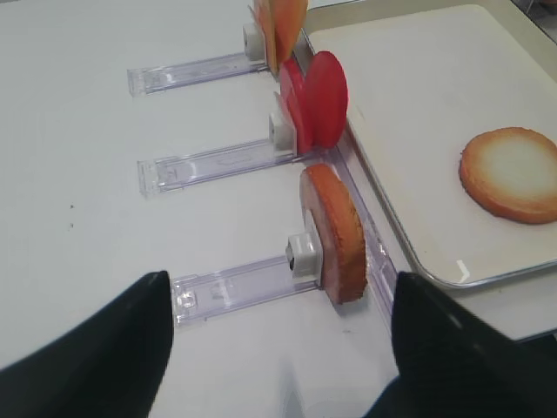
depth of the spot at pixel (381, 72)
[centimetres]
Somewhere near 47.3 cm.
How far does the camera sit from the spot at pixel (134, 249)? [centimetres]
The depth is 35.6 cm.
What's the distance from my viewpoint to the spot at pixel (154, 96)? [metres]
Roughly 0.462 m from the viewpoint.
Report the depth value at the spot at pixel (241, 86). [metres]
The camera is 0.467 m from the spot at pixel (241, 86).
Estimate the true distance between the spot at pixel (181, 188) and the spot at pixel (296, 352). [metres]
I'd say 0.177 m.
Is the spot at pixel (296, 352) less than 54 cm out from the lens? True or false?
True
